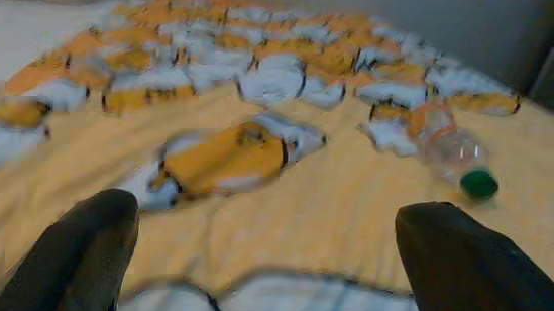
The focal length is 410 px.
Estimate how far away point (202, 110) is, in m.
0.541
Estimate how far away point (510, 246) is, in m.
0.072
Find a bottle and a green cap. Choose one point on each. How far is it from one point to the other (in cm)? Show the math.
Bottle: pixel (451, 148), depth ≈ 44.0 cm
Green cap: pixel (478, 184), depth ≈ 38.9 cm
Difference across the image ≈ 3.7 cm
Depth difference = 44.0 − 38.9 = 5.1 cm
Distance = √(difference across the image² + depth difference²) = √(3.7² + 5.1²) = 6.3 cm
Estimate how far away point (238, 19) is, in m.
1.096
